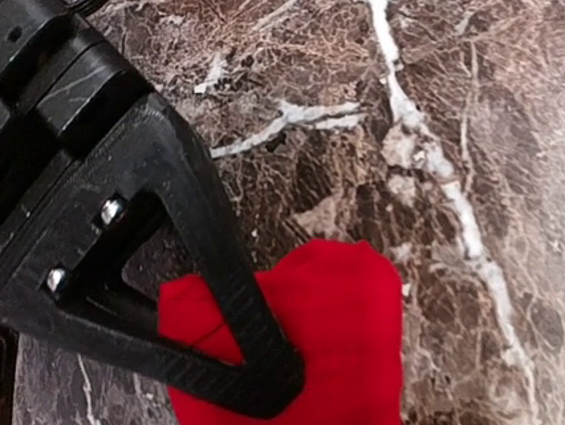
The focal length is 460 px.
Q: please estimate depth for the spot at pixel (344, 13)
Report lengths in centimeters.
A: Approximately 16.3 cm.
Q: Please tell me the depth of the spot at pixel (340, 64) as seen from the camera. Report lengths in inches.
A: The spot at pixel (340, 64) sits about 6.2 in away.
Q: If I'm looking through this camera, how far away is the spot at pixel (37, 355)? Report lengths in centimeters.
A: Depth: 19.8 cm.
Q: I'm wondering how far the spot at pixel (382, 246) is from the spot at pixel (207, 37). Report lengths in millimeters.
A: About 120 mm, straight-line.
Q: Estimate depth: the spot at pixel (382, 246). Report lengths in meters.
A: About 0.138 m from the camera.
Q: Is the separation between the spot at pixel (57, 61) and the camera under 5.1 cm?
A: No
